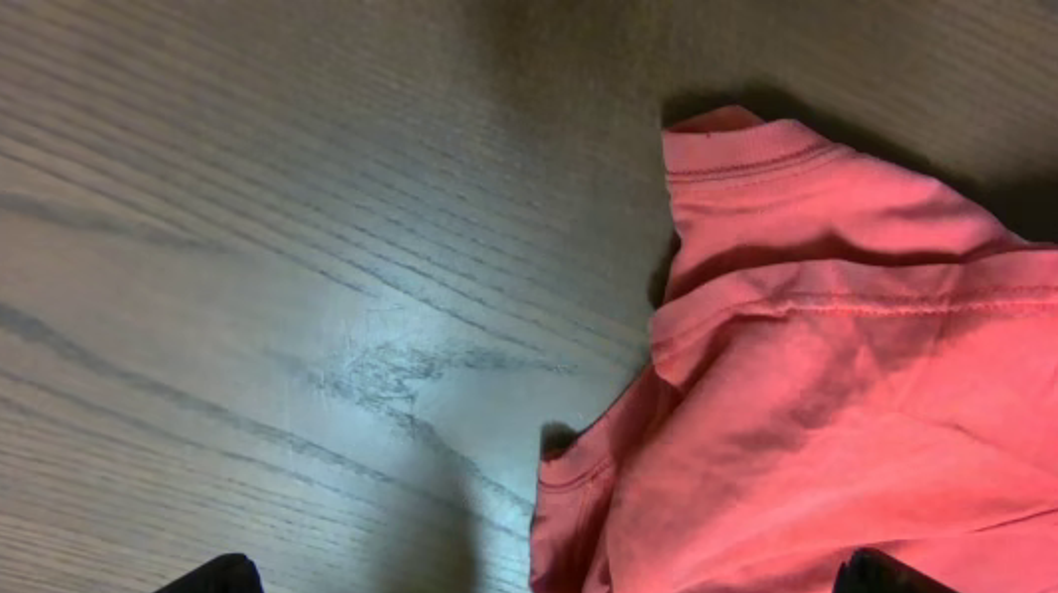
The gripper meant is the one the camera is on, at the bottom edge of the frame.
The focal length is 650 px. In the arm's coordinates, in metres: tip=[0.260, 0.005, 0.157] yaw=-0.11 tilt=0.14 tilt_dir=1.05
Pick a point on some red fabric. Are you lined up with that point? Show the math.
Red fabric: pixel (906, 395)
Going straight down, the gripper lands at: (523, 306)
Error right in the picture ≈ 0.145 m
Error up in the picture ≈ -0.027 m
Picture right, in the arm's axes = (cos(yaw), sin(yaw)) = (cos(-0.11), sin(-0.11)) = (0.994, -0.110)
Picture up, in the arm's axes = (-sin(yaw), cos(yaw)) = (0.110, 0.994)
Move = error right · picture right + error up · picture up = 0.145 · (0.994, -0.110) + (-0.027) · (0.110, 0.994) = (0.141, -0.043) m
Goal = tip + move = (0.260, 0.005) + (0.141, -0.043) = (0.401, -0.038) m
Distance to move = √(0.141² + (-0.043)²) = 0.147 m
Lined up (within 0.02 m)? 0.147 ≥ 0.02, so no
